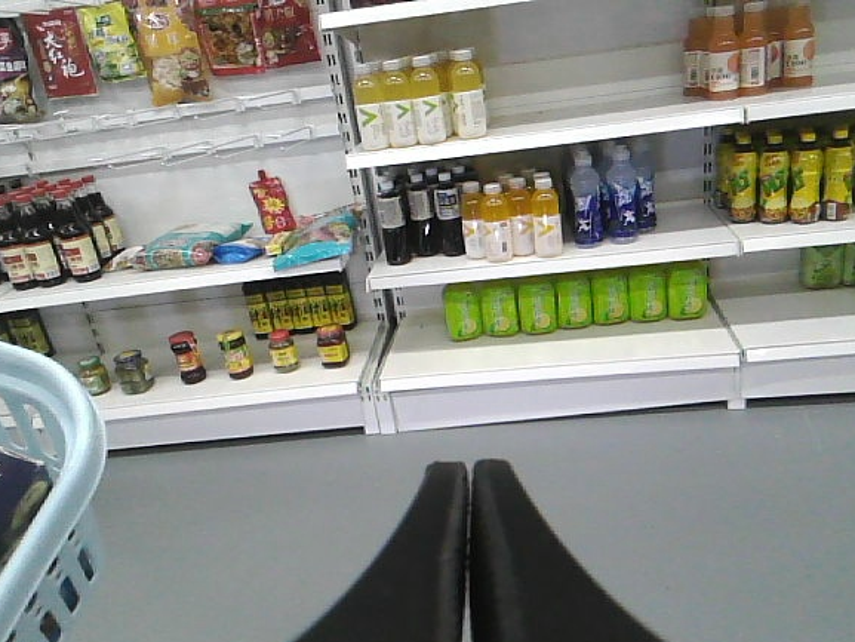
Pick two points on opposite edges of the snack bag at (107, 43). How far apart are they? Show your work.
Real size ≈ 11.5 cm
Opposite edges: (90, 49), (131, 36)
Apparent size = √((131 − 90)² + (49 − 36)²) = 43 px
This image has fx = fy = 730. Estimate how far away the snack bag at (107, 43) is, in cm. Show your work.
Depth = focal length × real size / apparent size = 730 × 11.5 / 43 = 195.2 cm
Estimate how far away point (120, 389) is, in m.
1.977
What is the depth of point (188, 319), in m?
2.195
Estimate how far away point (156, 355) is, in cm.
218.6
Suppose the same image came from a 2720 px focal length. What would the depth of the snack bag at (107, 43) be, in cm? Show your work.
Depth = focal length × real size / apparent size = 2720 × 11.5 / 43 = 727.4 cm
